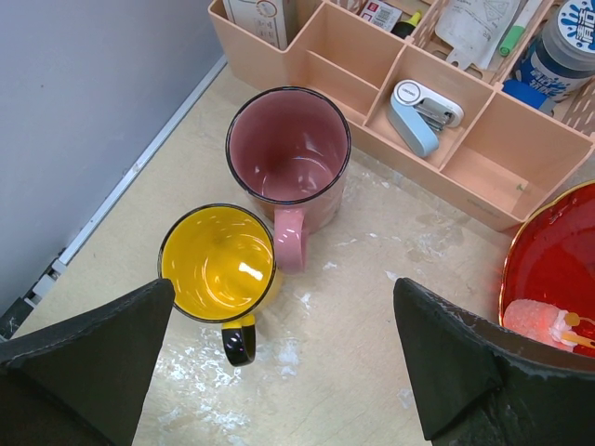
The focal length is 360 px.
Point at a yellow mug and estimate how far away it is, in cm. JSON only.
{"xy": [216, 253], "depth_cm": 34.1}
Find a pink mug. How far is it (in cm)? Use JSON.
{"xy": [288, 146], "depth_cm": 32.7}
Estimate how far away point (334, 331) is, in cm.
33.1
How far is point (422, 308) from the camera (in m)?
0.114
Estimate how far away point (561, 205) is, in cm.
29.8
